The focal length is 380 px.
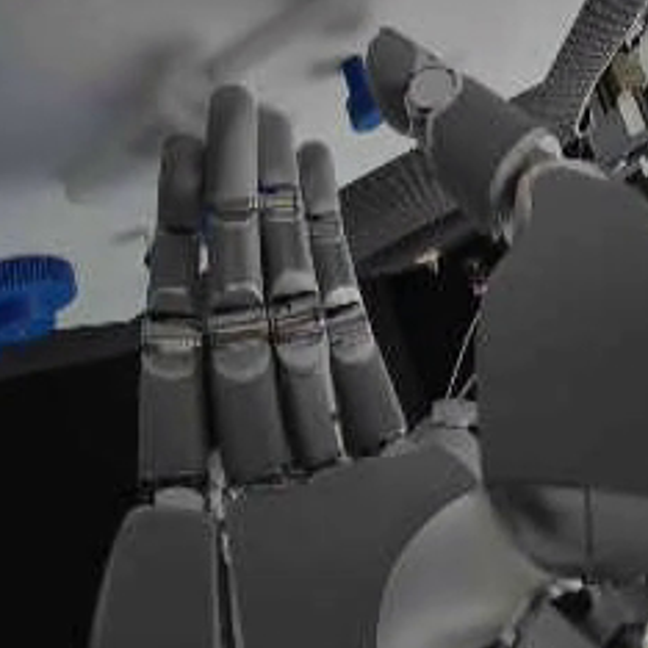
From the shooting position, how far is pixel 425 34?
11.6 centimetres

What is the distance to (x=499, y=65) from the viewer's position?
0.528 feet

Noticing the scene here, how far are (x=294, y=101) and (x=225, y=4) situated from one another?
5.2cm

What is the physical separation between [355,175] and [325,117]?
0.097 meters

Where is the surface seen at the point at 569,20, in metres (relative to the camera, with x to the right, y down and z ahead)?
(0.125, -0.127, 0.136)

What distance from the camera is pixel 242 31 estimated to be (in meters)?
0.093

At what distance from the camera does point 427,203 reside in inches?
17.95

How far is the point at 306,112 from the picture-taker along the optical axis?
14.3 cm

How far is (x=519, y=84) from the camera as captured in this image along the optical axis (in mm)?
198

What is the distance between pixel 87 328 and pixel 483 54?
0.343 meters

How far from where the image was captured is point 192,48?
0.092 meters

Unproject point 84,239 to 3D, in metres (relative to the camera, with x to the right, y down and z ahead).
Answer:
(-0.117, -0.027, 0.163)

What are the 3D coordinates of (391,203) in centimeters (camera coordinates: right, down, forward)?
(7.0, -10.1, 37.6)

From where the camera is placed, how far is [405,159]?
10.21 inches

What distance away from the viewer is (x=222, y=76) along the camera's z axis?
107 millimetres

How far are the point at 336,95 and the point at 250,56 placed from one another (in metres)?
0.047

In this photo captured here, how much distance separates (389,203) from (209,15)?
307mm
